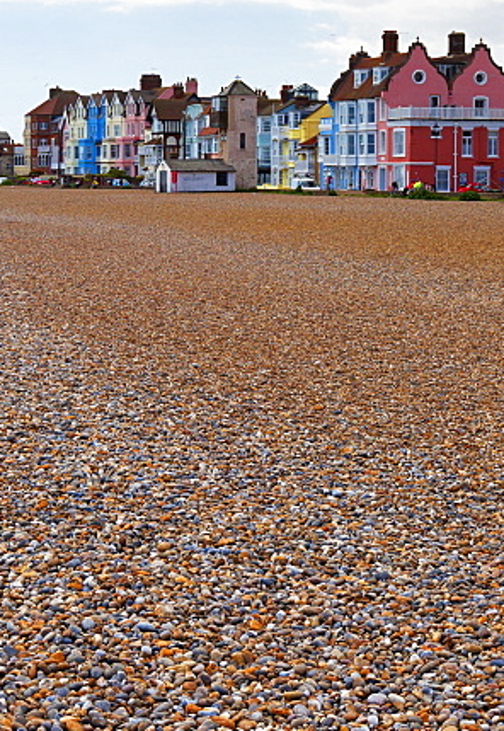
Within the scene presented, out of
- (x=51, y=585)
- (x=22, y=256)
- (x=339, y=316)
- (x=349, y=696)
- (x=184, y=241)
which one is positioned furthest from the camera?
(x=184, y=241)

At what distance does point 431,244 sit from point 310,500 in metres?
21.5

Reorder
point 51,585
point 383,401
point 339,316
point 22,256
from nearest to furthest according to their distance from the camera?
point 51,585
point 383,401
point 339,316
point 22,256

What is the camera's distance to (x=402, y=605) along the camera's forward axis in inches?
275

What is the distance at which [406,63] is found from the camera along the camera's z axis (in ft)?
256

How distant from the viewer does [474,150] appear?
79.3m

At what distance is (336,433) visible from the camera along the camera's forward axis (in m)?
10.6

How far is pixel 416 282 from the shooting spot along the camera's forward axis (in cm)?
2133

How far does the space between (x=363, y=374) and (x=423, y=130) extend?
6779 centimetres

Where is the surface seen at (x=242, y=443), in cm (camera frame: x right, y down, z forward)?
(-9, 63, 1017)

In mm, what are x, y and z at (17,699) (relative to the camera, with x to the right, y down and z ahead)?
(-1080, 1513, 5735)

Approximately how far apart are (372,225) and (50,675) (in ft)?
107

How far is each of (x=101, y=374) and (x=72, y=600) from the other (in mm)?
6214

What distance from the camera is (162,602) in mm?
6881

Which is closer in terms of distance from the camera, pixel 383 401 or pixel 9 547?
pixel 9 547

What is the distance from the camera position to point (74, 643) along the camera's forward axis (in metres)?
6.32

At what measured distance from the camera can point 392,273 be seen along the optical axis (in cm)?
2275

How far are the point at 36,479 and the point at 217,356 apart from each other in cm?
511

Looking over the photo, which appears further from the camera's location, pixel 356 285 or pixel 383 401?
pixel 356 285

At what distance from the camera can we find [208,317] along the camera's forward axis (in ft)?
55.7

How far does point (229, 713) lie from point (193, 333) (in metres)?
10.2

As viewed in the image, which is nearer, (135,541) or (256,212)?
(135,541)

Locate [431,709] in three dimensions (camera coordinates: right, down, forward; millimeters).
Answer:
(791, 1520, 5815)
